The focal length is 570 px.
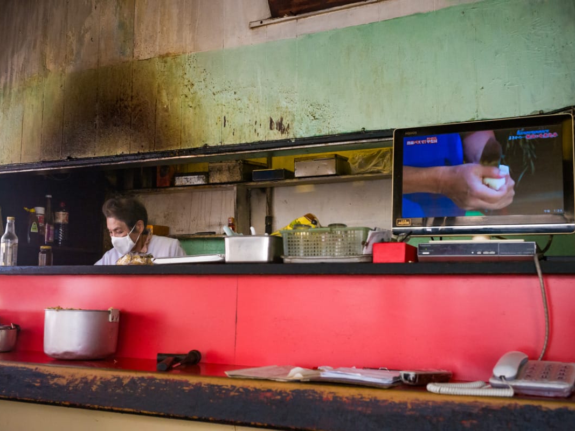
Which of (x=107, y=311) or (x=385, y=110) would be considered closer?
(x=107, y=311)

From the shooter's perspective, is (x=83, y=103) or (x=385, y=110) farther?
(x=83, y=103)

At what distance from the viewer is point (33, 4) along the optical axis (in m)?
4.26

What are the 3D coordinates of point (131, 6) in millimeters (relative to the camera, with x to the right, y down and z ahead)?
(-1087, -1456, 3949)

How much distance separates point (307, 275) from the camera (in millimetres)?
2077

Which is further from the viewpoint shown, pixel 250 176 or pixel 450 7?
pixel 250 176

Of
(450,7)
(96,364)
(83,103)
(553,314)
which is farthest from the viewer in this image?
(83,103)

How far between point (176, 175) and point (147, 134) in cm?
176

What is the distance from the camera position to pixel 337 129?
10.9 feet

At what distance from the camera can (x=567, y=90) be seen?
285cm

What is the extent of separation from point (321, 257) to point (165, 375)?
2.22 feet

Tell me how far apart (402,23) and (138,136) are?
182 centimetres

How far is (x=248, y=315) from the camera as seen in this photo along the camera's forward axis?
2157 mm

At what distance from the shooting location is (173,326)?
7.54 ft

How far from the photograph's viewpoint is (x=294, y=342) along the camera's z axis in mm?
2065

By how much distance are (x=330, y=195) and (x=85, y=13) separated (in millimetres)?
2510

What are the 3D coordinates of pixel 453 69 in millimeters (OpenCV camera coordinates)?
(900, -794, 3100)

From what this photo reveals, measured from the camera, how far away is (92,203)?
18.3 ft

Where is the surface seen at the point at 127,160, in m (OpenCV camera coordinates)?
(-1.07, -0.37, 3.79)

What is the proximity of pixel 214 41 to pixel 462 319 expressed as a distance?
2585 mm

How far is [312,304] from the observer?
2.05 m

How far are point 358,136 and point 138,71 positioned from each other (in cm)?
163

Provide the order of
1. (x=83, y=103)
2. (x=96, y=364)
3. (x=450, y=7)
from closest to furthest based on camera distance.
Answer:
1. (x=96, y=364)
2. (x=450, y=7)
3. (x=83, y=103)
